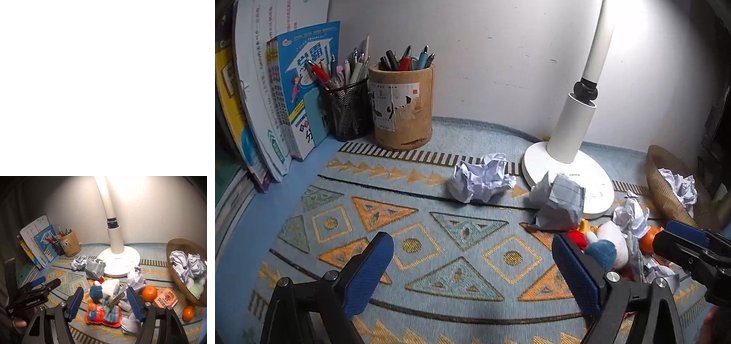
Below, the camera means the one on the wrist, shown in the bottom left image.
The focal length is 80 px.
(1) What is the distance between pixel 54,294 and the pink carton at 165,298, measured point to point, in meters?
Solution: 0.346 meters
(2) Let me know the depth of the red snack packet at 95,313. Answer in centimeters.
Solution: 15.4 centimeters
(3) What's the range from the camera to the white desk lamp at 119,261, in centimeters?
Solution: 26.2 centimeters
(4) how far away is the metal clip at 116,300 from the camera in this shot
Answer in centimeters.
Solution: 15.2 centimeters
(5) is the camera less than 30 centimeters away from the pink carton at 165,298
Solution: yes
